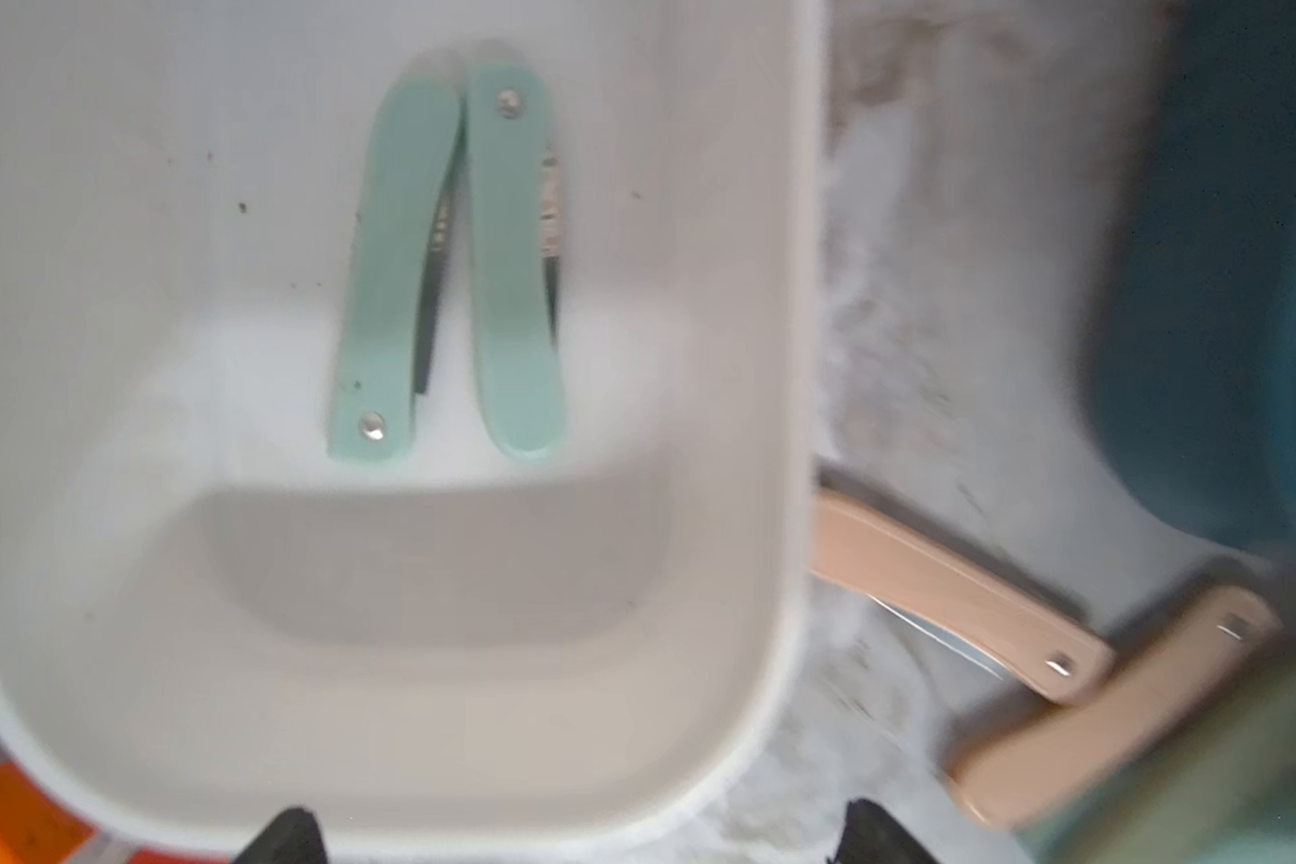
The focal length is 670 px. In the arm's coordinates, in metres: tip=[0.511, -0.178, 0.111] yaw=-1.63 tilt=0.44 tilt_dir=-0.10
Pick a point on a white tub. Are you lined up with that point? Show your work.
White tub: pixel (476, 651)
Spot straight below the gripper: (575, 632)
Error right in the picture: about -0.029 m
Error up in the picture: about -0.006 m
Picture right, in the arm's axes = (cos(yaw), sin(yaw)) = (cos(-1.63), sin(-1.63)) = (-0.059, -0.998)
Picture up, in the arm's axes = (-sin(yaw), cos(yaw)) = (0.998, -0.059)
Move = error right * picture right + error up * picture up = -0.029 * (-0.059, -0.998) + (-0.006) * (0.998, -0.059) = (-0.004, 0.029) m
Goal = tip + move = (0.511, -0.178) + (-0.004, 0.029) = (0.507, -0.149) m
Distance to move = sqrt((-0.004)^2 + 0.029^2) = 0.029 m
Lined up (within 0.02 m)? 0.029 >= 0.02, so no
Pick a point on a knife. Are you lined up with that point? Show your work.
Knife: pixel (943, 593)
Spot straight below the gripper: (575, 632)
Error right in the picture: about 0.099 m
Error up in the picture: about 0.012 m
Picture right, in the arm's axes = (cos(yaw), sin(yaw)) = (cos(-1.63), sin(-1.63)) = (-0.059, -0.998)
Picture up, in the arm's axes = (-sin(yaw), cos(yaw)) = (0.998, -0.059)
Move = error right * picture right + error up * picture up = 0.099 * (-0.059, -0.998) + 0.012 * (0.998, -0.059) = (0.006, -0.100) m
Goal = tip + move = (0.511, -0.178) + (0.006, -0.100) = (0.517, -0.278) m
Distance to move = sqrt(0.006^2 + (-0.100)^2) = 0.100 m
Lined up (within 0.02 m)? 0.100 >= 0.02, so no
